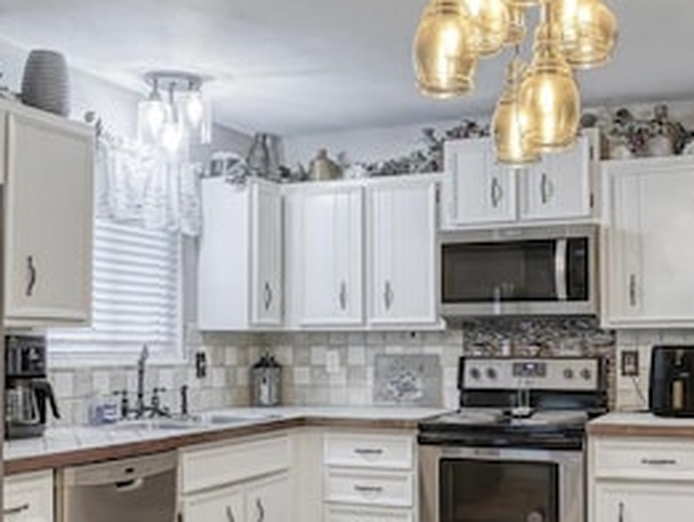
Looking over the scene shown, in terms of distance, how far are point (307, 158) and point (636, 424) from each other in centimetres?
256

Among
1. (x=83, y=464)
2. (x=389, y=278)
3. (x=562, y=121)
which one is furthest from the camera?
(x=389, y=278)

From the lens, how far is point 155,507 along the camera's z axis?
134 inches

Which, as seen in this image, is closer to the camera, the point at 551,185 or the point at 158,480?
the point at 158,480

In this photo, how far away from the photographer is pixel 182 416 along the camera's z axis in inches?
175

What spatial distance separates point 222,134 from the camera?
5165 millimetres

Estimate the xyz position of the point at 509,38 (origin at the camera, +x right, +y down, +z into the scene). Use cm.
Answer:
(38, -51, 212)

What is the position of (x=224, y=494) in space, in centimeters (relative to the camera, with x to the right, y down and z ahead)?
(-51, 99, 385)

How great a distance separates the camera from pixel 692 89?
431 centimetres

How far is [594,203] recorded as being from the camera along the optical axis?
4.17m

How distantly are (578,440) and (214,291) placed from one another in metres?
2.03

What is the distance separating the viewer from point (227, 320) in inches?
187

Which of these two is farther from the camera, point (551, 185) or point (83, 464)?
point (551, 185)

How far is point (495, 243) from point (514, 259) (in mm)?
127

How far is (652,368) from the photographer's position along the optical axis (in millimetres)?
4098

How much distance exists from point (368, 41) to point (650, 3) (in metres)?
1.09

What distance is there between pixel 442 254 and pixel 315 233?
2.43 ft

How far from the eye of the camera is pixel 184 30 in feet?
11.9

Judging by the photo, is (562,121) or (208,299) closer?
(562,121)

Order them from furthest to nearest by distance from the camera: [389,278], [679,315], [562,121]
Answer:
[389,278], [679,315], [562,121]

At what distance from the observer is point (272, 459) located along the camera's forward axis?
422cm

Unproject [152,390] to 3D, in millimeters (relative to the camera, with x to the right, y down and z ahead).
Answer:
(-914, 625, 4436)

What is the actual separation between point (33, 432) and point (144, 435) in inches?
15.4
